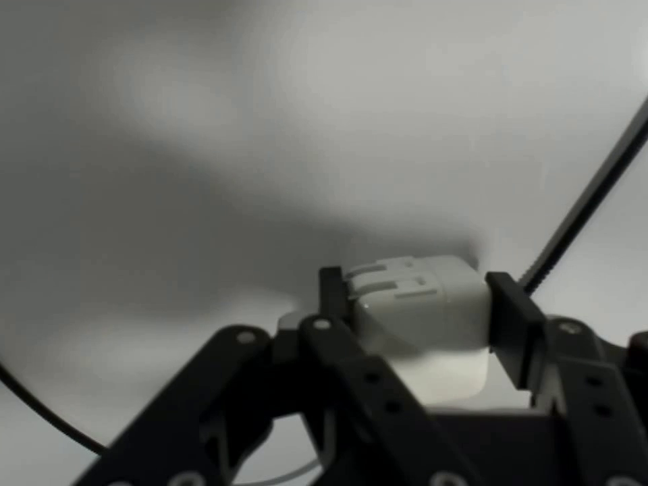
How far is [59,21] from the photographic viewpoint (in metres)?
0.158

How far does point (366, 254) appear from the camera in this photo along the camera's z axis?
7.10 inches

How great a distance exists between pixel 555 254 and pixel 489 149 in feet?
0.147

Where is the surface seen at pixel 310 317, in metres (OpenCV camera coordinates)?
(-0.004, 0.019, 0.128)

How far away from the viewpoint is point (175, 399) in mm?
96

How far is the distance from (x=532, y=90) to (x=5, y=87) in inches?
6.74

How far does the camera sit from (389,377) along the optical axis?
96 millimetres

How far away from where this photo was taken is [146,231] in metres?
0.184

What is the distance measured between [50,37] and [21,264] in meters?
0.086

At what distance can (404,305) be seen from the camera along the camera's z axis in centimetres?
14.7

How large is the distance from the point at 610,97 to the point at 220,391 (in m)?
0.143

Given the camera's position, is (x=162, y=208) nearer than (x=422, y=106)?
No

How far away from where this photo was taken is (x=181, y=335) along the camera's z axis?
20.1 centimetres

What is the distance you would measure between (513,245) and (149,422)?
0.438ft

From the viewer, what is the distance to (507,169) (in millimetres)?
164

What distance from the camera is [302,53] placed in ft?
0.511

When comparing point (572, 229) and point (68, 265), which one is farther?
point (68, 265)

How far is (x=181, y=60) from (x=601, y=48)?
12.9 cm

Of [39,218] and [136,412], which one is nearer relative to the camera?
[39,218]

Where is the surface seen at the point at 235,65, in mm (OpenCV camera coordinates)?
(-28, -57, 159)

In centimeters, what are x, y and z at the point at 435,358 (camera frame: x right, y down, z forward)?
(3.5, 3.6, 15.3)

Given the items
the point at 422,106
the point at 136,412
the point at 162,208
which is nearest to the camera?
the point at 422,106

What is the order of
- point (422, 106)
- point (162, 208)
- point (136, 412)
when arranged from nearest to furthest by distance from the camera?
point (422, 106) < point (162, 208) < point (136, 412)
